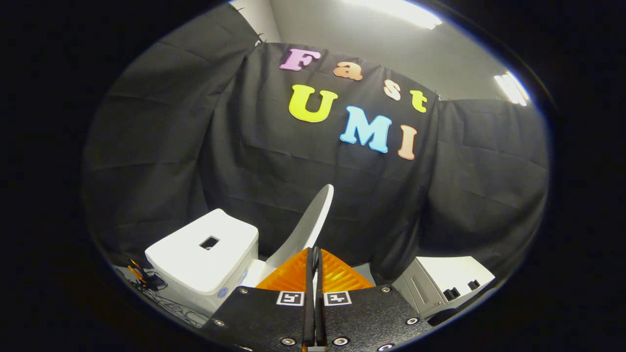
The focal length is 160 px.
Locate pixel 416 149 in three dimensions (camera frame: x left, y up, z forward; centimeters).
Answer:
(-80.7, 30.9, 109.9)

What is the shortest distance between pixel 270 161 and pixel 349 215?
0.688 m

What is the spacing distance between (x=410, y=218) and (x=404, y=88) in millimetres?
1335

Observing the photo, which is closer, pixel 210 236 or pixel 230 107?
pixel 210 236

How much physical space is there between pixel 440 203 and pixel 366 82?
122.7 cm

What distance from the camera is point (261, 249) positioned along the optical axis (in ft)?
3.541

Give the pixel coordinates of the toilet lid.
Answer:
(308,225)

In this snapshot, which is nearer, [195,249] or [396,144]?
[195,249]

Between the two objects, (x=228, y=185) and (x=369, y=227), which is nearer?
(x=228, y=185)

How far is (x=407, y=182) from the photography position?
3.661 feet

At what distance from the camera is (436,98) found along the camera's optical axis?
1.093m

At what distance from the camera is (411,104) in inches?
42.59

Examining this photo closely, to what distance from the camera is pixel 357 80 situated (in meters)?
1.039

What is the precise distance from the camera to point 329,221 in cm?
108.4

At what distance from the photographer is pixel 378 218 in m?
1.132

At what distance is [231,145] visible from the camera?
942mm

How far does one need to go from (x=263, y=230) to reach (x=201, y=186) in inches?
23.20

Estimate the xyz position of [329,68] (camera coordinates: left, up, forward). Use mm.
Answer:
(-104, 1100, 1018)
